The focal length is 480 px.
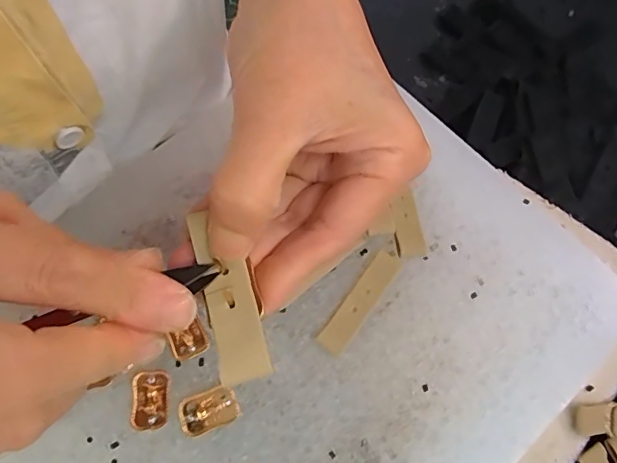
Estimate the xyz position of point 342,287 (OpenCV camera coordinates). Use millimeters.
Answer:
(19, 30, 255)

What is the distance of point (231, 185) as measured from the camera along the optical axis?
0.469 ft

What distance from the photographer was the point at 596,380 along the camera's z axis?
248 mm

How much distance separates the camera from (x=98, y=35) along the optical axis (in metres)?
0.203

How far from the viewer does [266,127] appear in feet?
0.472

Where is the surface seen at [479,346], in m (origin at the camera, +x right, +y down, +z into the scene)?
(0.089, 0.060, 0.245)

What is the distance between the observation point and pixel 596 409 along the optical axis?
0.811 feet

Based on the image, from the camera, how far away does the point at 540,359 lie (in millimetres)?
244

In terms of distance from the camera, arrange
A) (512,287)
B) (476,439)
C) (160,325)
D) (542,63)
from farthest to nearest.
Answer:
(542,63) → (512,287) → (476,439) → (160,325)

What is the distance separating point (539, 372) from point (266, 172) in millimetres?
186

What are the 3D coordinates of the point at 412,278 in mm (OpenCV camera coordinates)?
(57, 25, 258)

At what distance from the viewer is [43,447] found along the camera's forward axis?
23.3cm

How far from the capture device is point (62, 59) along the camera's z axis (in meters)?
0.199

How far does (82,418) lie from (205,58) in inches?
7.74

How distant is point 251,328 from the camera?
14.7 cm

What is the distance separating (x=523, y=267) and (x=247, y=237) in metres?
0.174

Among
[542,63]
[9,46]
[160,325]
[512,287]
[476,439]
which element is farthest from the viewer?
[542,63]

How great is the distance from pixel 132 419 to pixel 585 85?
0.358 metres

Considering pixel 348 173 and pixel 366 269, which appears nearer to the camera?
pixel 348 173

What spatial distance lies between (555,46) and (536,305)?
0.682 feet

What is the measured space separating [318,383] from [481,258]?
11.1cm

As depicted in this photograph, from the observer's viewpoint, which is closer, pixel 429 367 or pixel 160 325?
pixel 160 325

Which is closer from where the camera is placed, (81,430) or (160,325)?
(160,325)
